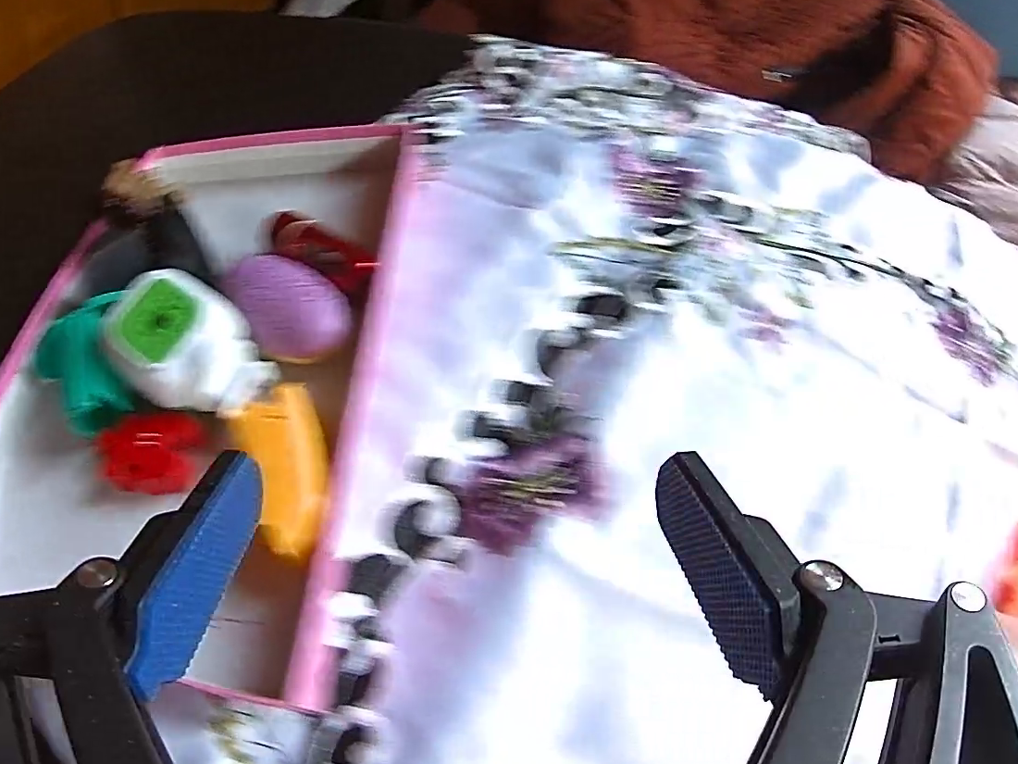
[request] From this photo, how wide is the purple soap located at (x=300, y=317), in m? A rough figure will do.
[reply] roughly 0.04 metres
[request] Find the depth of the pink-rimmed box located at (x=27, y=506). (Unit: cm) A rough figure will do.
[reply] I'd say 19 centimetres.
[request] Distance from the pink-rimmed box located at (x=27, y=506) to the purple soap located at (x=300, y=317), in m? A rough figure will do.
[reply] I get 0.16 metres.
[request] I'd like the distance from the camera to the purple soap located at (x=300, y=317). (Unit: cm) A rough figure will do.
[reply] Estimated at 23 centimetres.
